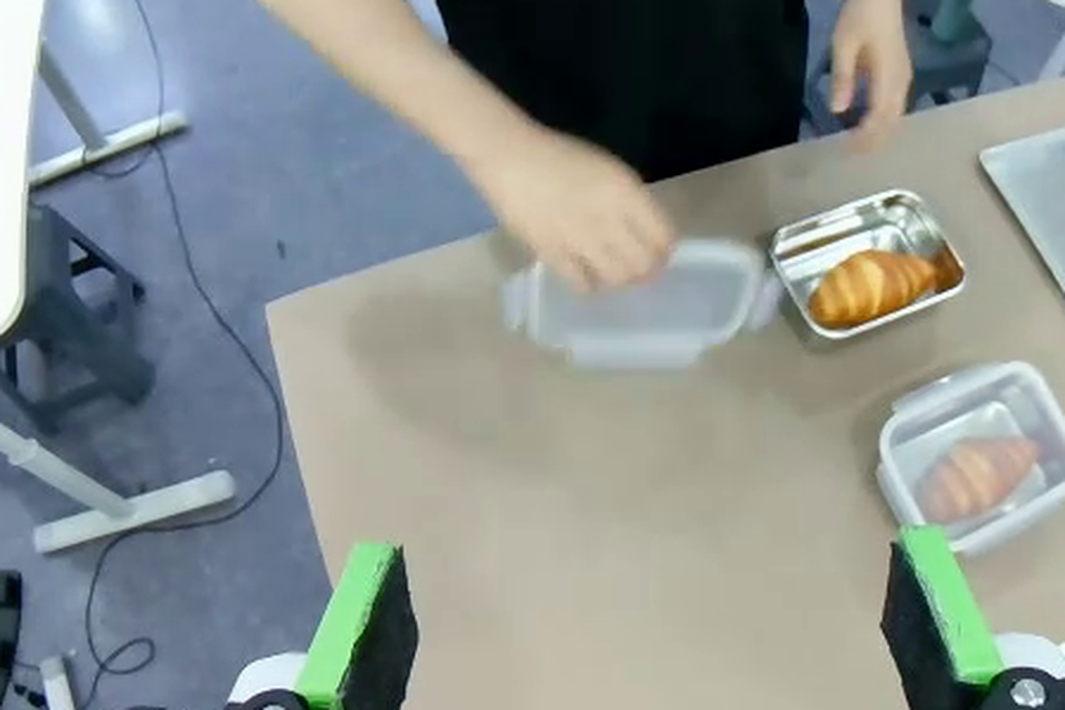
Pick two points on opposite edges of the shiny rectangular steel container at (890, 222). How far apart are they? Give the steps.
True size ~ 12.6 cm
Opposite edges: (845, 205), (891, 322)
Apparent size = sqrt((891 - 845)**2 + (322 - 205)**2) = 126 px
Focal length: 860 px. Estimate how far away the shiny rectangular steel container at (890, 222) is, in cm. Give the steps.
Depth = focal length * true size / apparent size = 860 * 12.6 / 126 = 86.0 cm
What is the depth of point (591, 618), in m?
0.698
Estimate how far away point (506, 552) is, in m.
0.718
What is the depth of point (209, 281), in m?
1.792
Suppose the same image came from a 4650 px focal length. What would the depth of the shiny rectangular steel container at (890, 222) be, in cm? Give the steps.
Depth = focal length * true size / apparent size = 4650 * 12.6 / 126 = 465.0 cm
